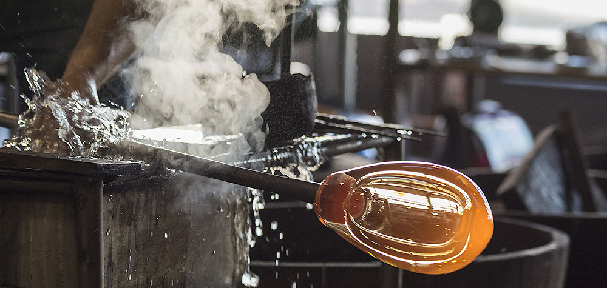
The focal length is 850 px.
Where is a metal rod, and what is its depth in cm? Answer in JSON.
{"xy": [237, 174], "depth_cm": 124.9}
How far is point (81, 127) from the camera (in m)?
1.355
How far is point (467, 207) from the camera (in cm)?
114.0
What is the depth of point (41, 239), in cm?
121.6
